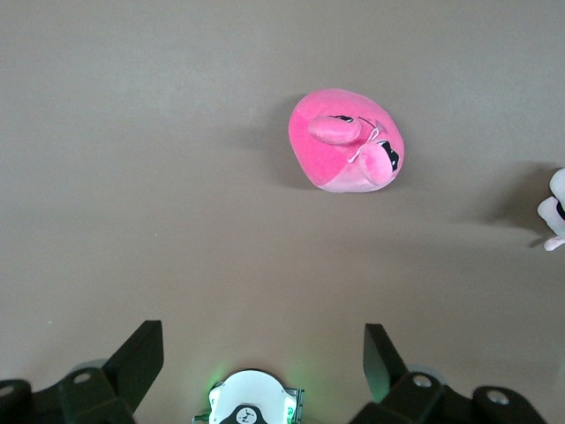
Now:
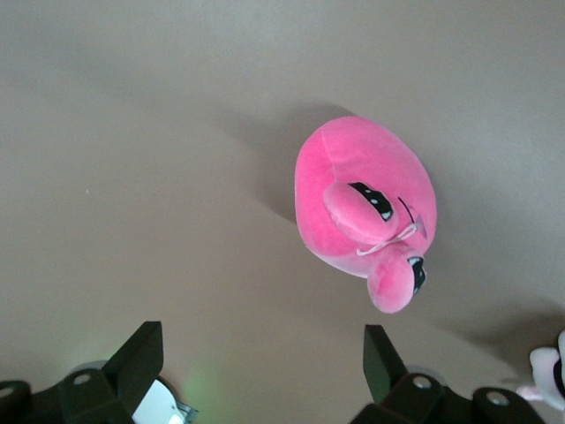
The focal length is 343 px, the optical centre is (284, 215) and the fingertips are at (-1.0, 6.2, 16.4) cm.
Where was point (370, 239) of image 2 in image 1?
[345, 136]
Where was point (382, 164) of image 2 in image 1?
[340, 104]
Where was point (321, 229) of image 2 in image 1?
[320, 161]
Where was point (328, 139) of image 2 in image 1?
[301, 108]
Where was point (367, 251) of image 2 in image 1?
[354, 156]
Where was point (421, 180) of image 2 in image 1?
[372, 105]
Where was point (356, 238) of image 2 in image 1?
[338, 142]
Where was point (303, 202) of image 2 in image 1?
[302, 154]
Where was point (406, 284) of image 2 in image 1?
[382, 156]
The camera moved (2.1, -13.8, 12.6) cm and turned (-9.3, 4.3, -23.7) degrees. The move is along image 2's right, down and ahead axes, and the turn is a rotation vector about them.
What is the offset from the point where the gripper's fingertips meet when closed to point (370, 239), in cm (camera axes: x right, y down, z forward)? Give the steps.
Same point in image 1: (345, 136)
Lens distortion: small
Corrected for the turn = (345, 136) rotated by (9.3, -4.3, 23.7) degrees = (360, 105)
Parallax in y = 105 - 239 = -134 px
Pixels from centre = 105 - 215 = -110 px
Depth = (focal length · move down - pixels from centre · move ahead) / parallax = (343 · (-13.8) - (-110) · 12.6) / (-134) = (-4733.4 - (-1386)) / (-134) = -3347.4 / (-134) = 25.0 cm
Right of the camera = (x - centre x) · depth / focal length = (370 - 284) · 25.0 / 343 = 6.3 cm
Down from the camera = (y - centre y) · depth / focal length = (239 - 215) · 25.0 / 343 = 1.7 cm
From the fingertips = (right, down, depth) - fingertips = (6.3, 1.7, 25.0) - (-1.0, 6.2, 16.4) = (7.3, -4.5, 8.6) cm
Between the fingers? no
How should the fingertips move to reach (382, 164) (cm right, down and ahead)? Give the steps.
Same point in image 1: (340, 104)
Lens distortion: small
Corrected for the turn = (340, 104) rotated by (9.3, -4.3, 23.7) degrees = (370, 71)
Parallax in y = 71 - 164 = -93 px
Pixels from centre = 71 - 215 = -144 px
Depth = (focal length · move down - pixels from centre · move ahead) / parallax = (343 · (-13.8) - (-144) · 12.6) / (-93) = (-4733.4 - (-1814.4)) / (-93) = -2919 / (-93) = 31.4 cm
Right of the camera = (x - centre x) · depth / focal length = (382 - 284) · 31.4 / 343 = 9.0 cm
Down from the camera = (y - centre y) · depth / focal length = (164 - 215) · 31.4 / 343 = -4.7 cm
From the fingertips = (right, down, depth) - fingertips = (9.0, -4.7, 31.4) - (-1.0, 6.2, 16.4) = (10.0, -10.9, 15.0) cm
Between the fingers? no
